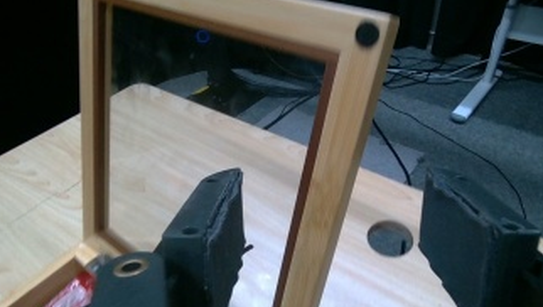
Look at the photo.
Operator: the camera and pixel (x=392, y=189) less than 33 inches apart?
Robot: Yes
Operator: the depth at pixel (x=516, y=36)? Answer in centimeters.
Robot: Estimated at 153.4 centimeters.
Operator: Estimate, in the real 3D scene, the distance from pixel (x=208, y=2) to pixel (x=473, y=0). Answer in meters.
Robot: That's roughly 1.927 meters.
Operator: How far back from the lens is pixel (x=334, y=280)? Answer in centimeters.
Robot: It's roughly 35.8 centimeters from the lens.
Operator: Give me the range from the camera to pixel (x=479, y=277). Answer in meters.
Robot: 0.067 meters, roughly.
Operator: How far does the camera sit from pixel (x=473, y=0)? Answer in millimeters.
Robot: It's roughly 1709 millimeters from the lens.
